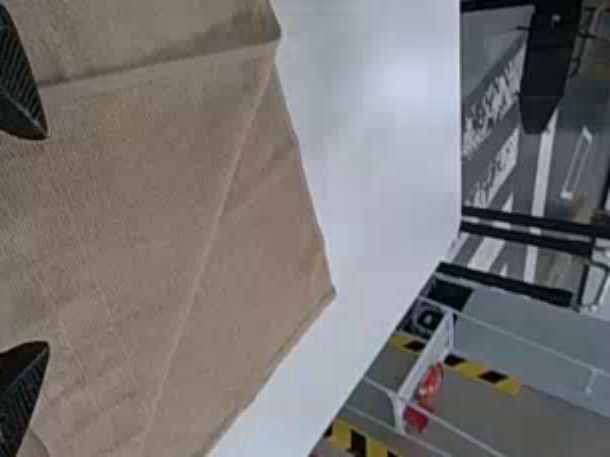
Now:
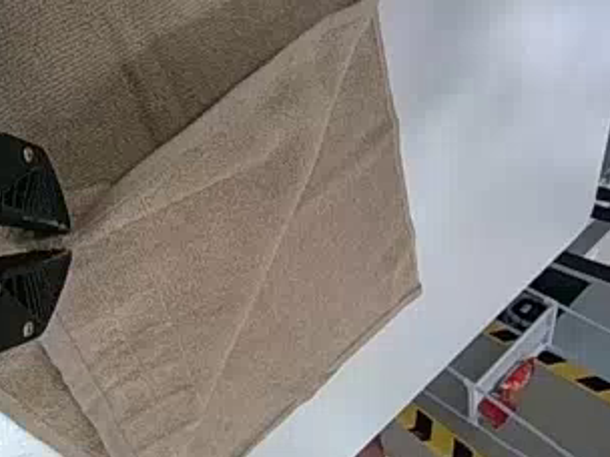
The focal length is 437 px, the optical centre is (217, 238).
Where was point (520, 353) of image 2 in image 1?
[429, 359]
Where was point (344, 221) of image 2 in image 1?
[263, 229]
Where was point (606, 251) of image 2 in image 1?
[482, 260]
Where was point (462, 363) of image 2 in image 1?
[379, 374]
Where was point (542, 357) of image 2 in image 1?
[447, 360]
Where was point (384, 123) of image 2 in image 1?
[287, 142]
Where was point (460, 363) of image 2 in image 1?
[377, 374]
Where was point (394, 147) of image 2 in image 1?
[297, 163]
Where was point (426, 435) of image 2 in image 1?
[361, 453]
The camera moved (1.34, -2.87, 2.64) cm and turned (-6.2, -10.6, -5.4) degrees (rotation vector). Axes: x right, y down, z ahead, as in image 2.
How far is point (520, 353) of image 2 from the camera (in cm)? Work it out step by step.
Same point in image 1: (429, 359)
Lens distortion: small
Corrected for the turn = (429, 359) rotated by (6.2, 10.6, 5.4) degrees = (520, 345)
Parallax in y = 345 - 353 = -8 px, too small to triangulate
Estimated depth ≈ 179.0 cm
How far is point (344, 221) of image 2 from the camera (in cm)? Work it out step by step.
Same point in image 1: (263, 229)
Lens distortion: small
Corrected for the turn = (263, 229) rotated by (6.2, 10.6, 5.4) degrees = (351, 189)
Parallax in y = 189 - 221 = -32 px
Pixels from centre = 189 - 238 = -49 px
Depth = (focal length · move down - pixels from centre · move ahead) / parallax = (437 · (-2.87) - (-49) · 2.64) / (-32) = (-1254.19 - (-129.36)) / (-32) = -1124.83 / (-32) = 35.2 cm
